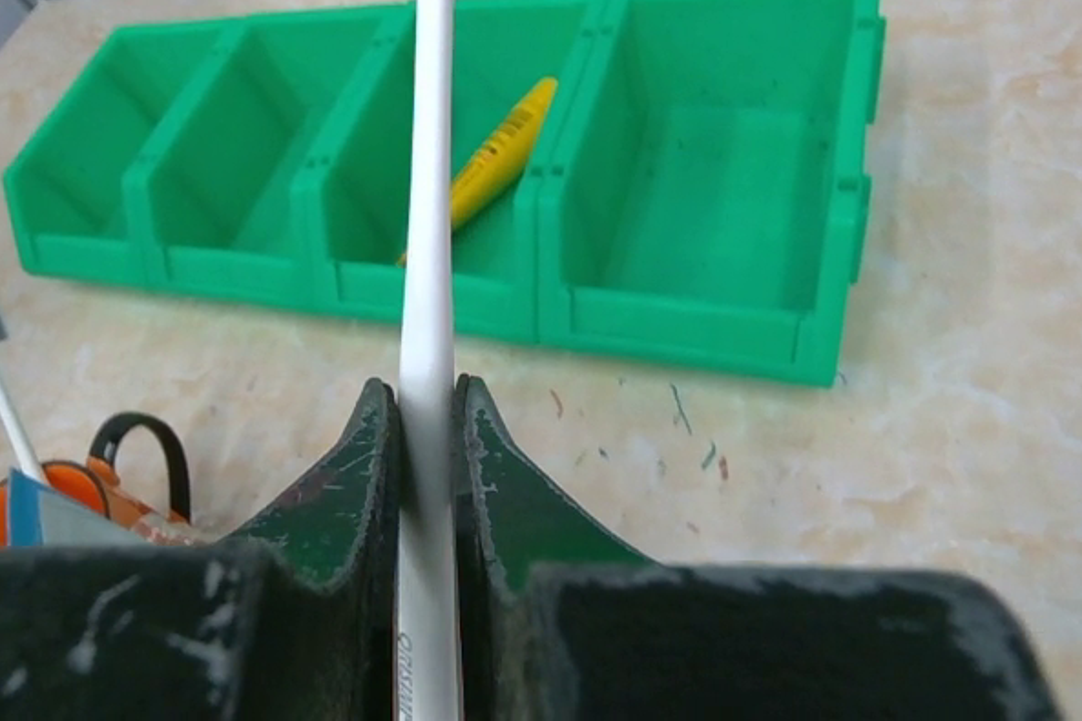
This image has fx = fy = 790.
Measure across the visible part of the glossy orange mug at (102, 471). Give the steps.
Physical size ≈ 6.2 cm
Opposite edges: (48, 476), (185, 466)
Size in the image = √((185 - 48)² + (476 - 466)²) = 137 px
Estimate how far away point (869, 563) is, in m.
0.284
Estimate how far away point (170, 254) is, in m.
0.443
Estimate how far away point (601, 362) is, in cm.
36.8
